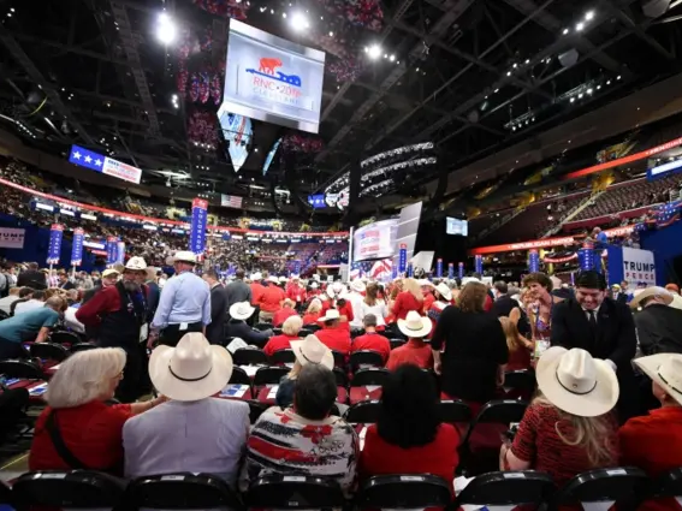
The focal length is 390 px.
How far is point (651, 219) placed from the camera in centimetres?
1104

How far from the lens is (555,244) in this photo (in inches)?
860

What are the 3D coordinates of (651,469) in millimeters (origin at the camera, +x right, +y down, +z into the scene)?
(1377, 949, 1693)

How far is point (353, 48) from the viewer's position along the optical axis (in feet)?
34.3

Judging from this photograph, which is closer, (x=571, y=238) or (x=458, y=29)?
(x=458, y=29)

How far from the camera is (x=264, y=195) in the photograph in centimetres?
3955

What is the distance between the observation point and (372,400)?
262 centimetres

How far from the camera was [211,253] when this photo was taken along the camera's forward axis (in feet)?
122

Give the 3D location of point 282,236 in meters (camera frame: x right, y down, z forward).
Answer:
(-6.16, -2.03, 41.71)

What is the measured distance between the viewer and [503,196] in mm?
24414

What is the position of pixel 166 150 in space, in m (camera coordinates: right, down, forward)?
(-10.98, -6.61, 25.31)

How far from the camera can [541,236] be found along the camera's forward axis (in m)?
24.7

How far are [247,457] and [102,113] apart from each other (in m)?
18.9

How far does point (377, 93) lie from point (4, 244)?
69.6 ft

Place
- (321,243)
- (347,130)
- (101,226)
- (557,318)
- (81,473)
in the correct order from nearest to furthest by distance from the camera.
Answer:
1. (81,473)
2. (557,318)
3. (347,130)
4. (101,226)
5. (321,243)

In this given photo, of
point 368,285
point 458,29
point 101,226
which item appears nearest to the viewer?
point 368,285

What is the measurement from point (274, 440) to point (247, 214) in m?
45.1

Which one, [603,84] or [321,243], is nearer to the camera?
[603,84]

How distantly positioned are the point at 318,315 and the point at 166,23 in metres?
7.95

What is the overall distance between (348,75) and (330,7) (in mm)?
3009

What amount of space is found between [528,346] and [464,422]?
1.32 meters

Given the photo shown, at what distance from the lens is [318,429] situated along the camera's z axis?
1.75m

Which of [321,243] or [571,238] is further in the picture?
[321,243]
